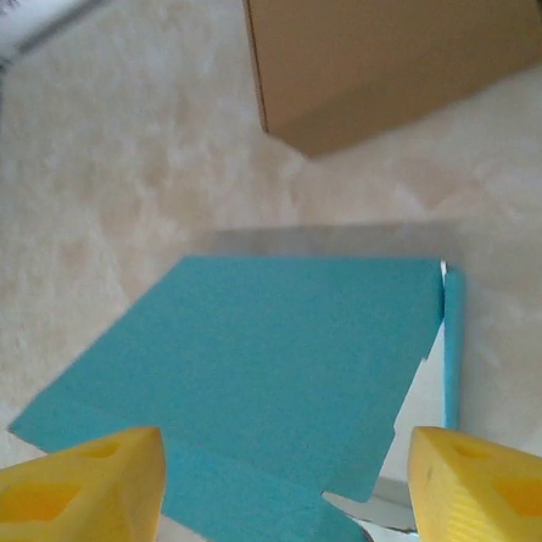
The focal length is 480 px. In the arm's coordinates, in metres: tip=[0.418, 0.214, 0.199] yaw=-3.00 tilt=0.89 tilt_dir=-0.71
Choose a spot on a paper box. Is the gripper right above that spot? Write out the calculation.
Paper box: at (272, 367)
Going straight down, the gripper lands at: (517, 391)
Gap right in the image ≈ -0.083 m
Gap up in the image ≈ 0.013 m
Image right, in the arm's axes = (cos(yaw), sin(yaw)) = (cos(-3.00), sin(-3.00)) = (-0.990, -0.141)
Image up, in the arm's axes = (-sin(yaw), cos(yaw)) = (0.141, -0.990)
Move = gap right × image right + gap up × image up = -0.083 × (-0.990, -0.141) + 0.013 × (0.141, -0.990) = (0.084, -0.001) m
Goal = tip + move = (0.418, 0.214) + (0.084, -0.001) = (0.502, 0.213) m
Distance to move = √(0.084² + (-0.001)²) = 0.084 m
Lined up (within 0.02 m)? 0.084 ≥ 0.02, so no
